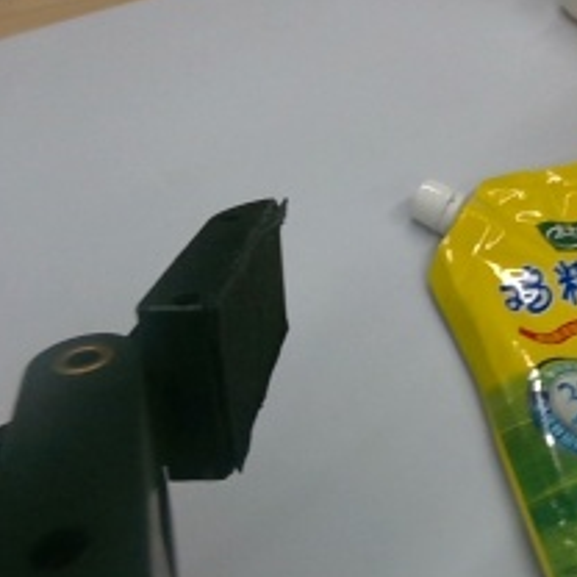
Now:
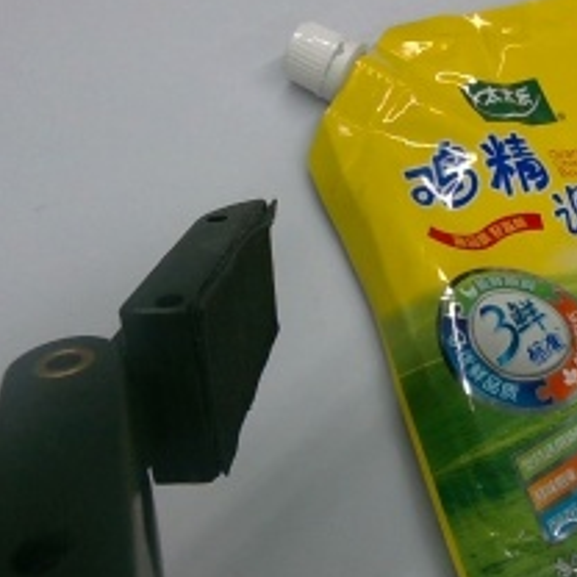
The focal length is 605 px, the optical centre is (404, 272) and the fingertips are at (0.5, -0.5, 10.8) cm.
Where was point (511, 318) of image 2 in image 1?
out of view
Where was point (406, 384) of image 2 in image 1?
[505, 438]
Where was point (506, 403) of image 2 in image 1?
out of view
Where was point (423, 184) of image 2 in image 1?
[512, 296]
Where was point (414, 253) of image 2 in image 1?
[509, 345]
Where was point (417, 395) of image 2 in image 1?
[513, 445]
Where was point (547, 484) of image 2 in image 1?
out of view
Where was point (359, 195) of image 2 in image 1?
[467, 303]
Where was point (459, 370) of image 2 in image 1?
[544, 428]
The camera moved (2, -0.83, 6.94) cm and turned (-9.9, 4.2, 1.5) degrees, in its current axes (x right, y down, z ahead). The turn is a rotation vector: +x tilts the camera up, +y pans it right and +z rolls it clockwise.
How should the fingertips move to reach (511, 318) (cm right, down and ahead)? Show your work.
Same point in image 1: out of view, so can't triangulate
Depth by eye ~ 15.5 cm
Right of the camera = (x - centre x) * depth / focal length = (511 - 404) * 15.5 / 605 = 2.7 cm
Down from the camera = (y - centre y) * depth / focal length = (318 - 272) * 15.5 / 605 = 1.2 cm
Offset = (right, down, depth) - fingertips = (2.7, 1.2, 15.5) - (0.5, -0.5, 10.8) = (2.2, 1.7, 4.7) cm
If I closed now, would that point be between the fingertips? no
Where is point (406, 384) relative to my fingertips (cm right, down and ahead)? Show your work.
Same point in image 1: (505, 438)
Lens distortion: small
Without the rotation = (505, 438) rotated by (9.9, -4.2, -1.5) degrees = (460, 327)
Shift in y = 327 - 384 = -57 px
Pixels from centre = 327 - 272 = 55 px
Depth = (focal length * move down - pixels from centre * move ahead) / shift = (605 * (-0.83) - 55 * 6.94) / (-57) = (-502.15 - 381.7) / (-57) = -883.85 / (-57) = 15.5 cm
Right of the camera = (x - centre x) * depth / focal length = (406 - 404) * 15.5 / 605 = 0.1 cm
Down from the camera = (y - centre y) * depth / focal length = (384 - 272) * 15.5 / 605 = 2.9 cm
Offset = (right, down, depth) - fingertips = (0.1, 2.9, 15.5) - (0.5, -0.5, 10.8) = (-0.4, 3.4, 4.7) cm
If I closed now, would that point be between the fingertips? no
